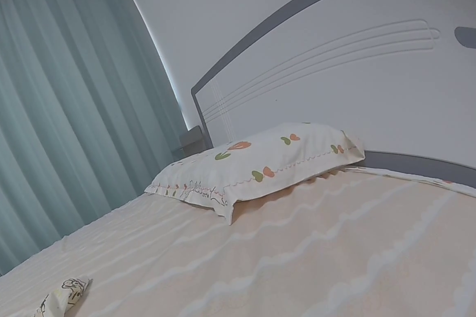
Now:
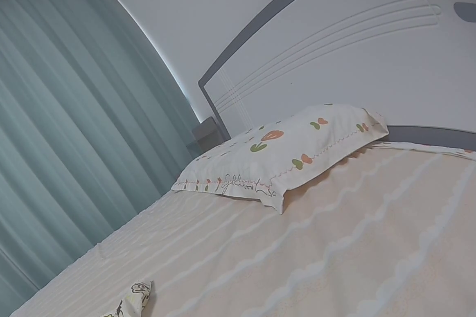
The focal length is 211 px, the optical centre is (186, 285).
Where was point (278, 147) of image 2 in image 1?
[241, 157]
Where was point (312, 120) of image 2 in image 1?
[284, 135]
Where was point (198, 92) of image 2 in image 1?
[189, 99]
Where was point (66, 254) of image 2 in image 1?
[34, 243]
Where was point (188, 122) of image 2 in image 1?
[177, 128]
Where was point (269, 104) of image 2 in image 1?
[253, 119]
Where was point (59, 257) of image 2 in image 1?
[26, 246]
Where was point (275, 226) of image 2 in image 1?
[219, 236]
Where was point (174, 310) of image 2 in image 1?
[97, 311]
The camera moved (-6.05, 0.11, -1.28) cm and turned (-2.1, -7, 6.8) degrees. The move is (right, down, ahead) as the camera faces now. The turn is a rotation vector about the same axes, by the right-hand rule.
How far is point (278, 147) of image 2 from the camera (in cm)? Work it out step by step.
In image 1: (241, 157)
Lens distortion: too large to triangulate
Estimated depth ≈ 33.3 cm
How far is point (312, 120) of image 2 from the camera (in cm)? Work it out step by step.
In image 1: (284, 135)
Lens distortion: too large to triangulate
Estimated depth ≈ 33.1 cm
